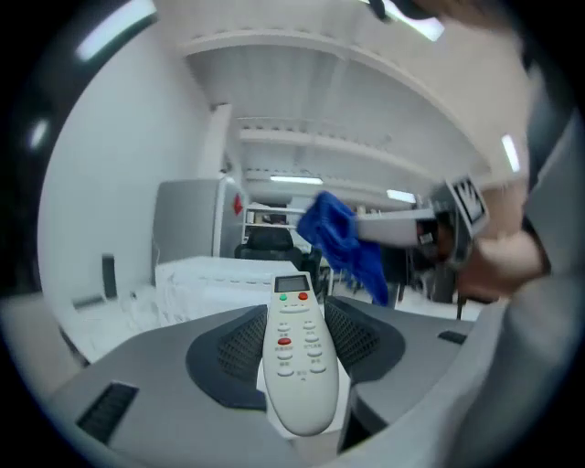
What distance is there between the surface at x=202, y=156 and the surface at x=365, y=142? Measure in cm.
About 265.0 centimetres

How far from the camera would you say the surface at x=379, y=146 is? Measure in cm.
About 220.2 centimetres

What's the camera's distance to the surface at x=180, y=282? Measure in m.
About 0.301 metres

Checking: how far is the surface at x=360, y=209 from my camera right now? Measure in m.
About 3.898 metres

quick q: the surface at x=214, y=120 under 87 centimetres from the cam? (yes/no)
No

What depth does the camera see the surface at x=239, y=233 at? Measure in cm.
About 111.9 centimetres

